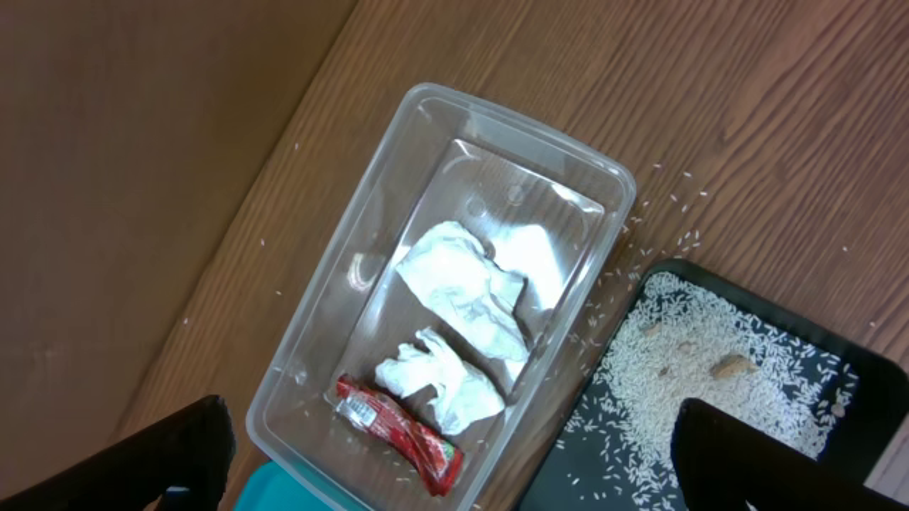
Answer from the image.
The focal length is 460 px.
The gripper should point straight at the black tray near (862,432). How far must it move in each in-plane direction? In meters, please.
0.296 m right, 0.183 m down.
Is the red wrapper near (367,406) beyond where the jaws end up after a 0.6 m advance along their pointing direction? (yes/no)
No.
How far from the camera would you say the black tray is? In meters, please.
Roughly 0.329 m.
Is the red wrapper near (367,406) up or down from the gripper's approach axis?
Down.
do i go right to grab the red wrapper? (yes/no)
No.
